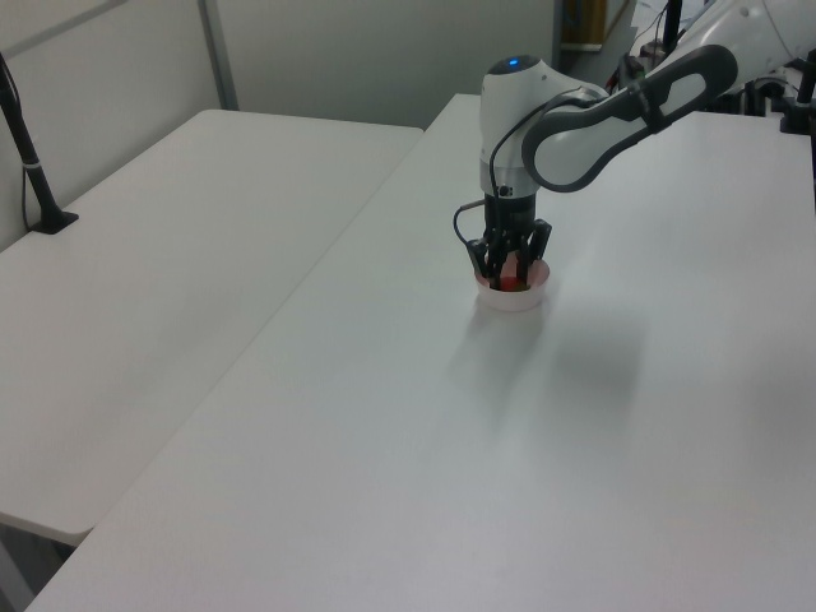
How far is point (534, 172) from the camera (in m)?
0.960
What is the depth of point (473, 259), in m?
1.161
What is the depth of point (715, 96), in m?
0.868
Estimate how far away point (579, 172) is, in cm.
93.4
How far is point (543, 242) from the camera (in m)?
1.186
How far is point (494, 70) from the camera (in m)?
1.003
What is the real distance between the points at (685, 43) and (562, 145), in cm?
17.2
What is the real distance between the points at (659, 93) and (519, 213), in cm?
28.2
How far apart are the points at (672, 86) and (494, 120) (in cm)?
23.9
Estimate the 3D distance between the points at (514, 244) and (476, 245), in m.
0.064
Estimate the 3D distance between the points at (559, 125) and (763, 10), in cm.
24.3
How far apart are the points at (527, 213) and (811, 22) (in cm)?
41.8
